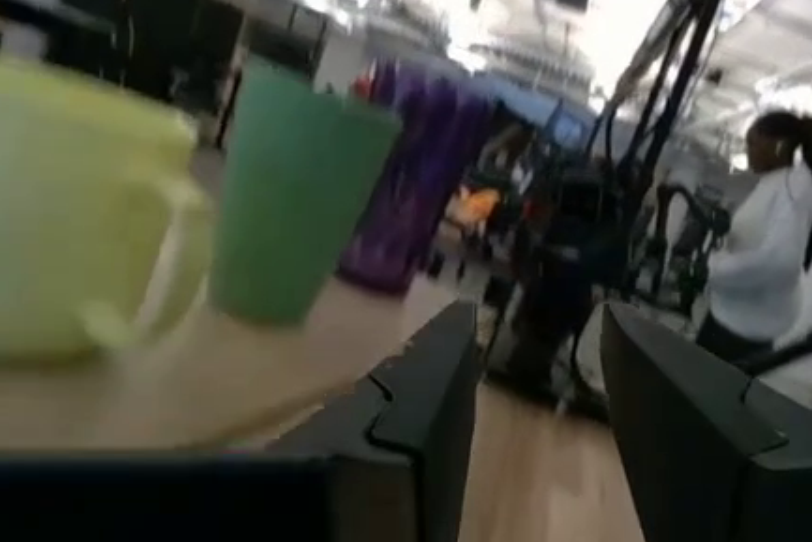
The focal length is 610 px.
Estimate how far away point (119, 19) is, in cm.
414.0
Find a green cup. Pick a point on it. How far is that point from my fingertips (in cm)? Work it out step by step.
Where the fingertips would meet: at (550, 332), depth ≈ 11.0 cm
Green cup: at (312, 139), depth ≈ 28.9 cm
Forward = object depth - fingertip depth = 28.9 - 11.0 = 17.9 cm
Right of the fingertips ≈ -9.7 cm
Down from the fingertips ≈ -6.0 cm
Distance = √(forward² + right² + down²) = √(17.9² + (-9.7)² + (-6.0)²) = 21.2 cm
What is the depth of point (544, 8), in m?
4.923
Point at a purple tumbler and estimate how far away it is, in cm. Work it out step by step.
Location: (441, 107)
Edges: (396, 292), (437, 75)
Size in pixels = √((437 - 396)² + (292 - 75)²) = 221 px
Real size ≈ 15.9 cm
Depth = focal length · real size / size in pixels = 610 · 15.9 / 221 = 43.9 cm
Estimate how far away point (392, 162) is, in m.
0.425
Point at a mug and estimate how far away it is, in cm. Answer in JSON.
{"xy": [49, 210], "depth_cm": 18.7}
